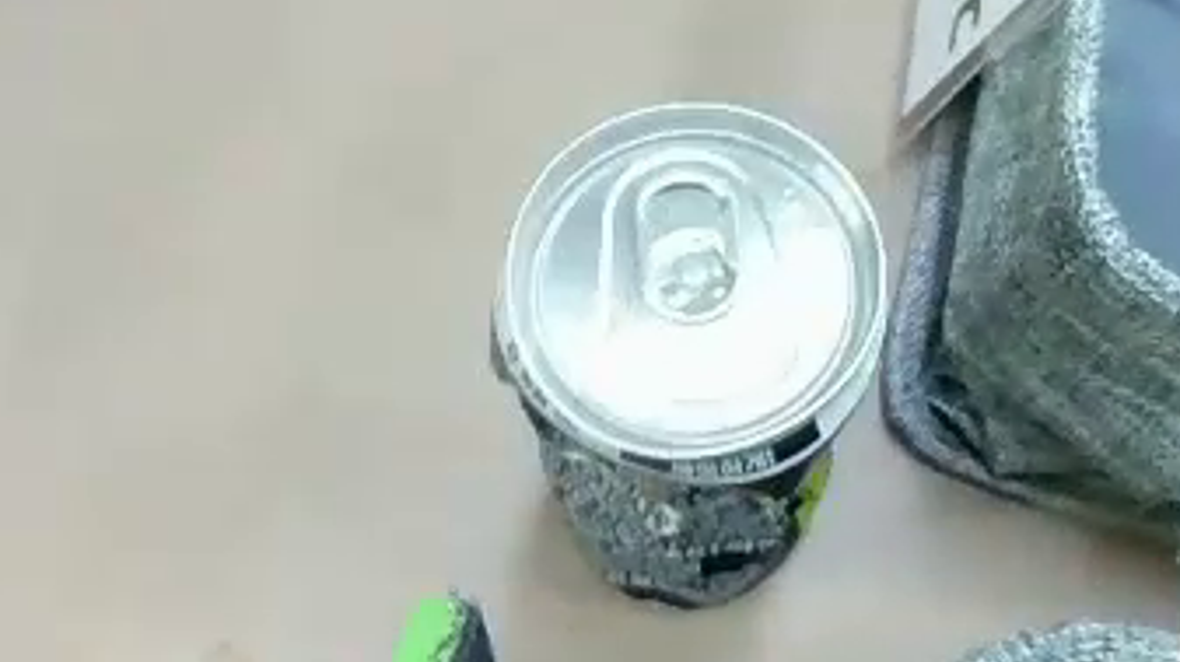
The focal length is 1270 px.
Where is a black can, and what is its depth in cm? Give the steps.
Location: (688, 338)
Edge pixels: (501, 271), (849, 418)
Size in pixels = √((849 - 501)² + (418 - 271)²) = 378 px
Actual size ≈ 5.3 cm
Distance from the camera = focal length × actual size / size in pixels = 1270 × 5.3 / 378 = 17.8 cm
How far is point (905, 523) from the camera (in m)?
0.288
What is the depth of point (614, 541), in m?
0.252
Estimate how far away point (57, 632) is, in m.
0.282
